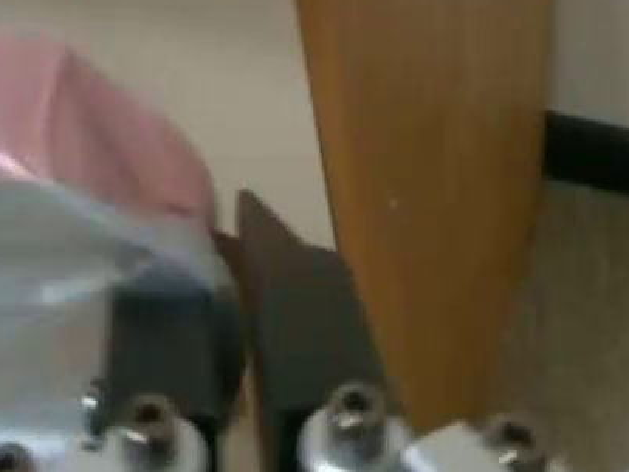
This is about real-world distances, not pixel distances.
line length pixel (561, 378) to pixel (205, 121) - 15.7 inches.
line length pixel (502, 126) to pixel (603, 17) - 5.3 inches.
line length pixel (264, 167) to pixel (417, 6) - 3.4 inches.
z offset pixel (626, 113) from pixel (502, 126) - 4.6 inches.
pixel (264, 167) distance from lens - 13.1 inches.
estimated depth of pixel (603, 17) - 24.2 inches.
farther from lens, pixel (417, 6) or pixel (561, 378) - Pixel (561, 378).
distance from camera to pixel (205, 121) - 13.0 inches.
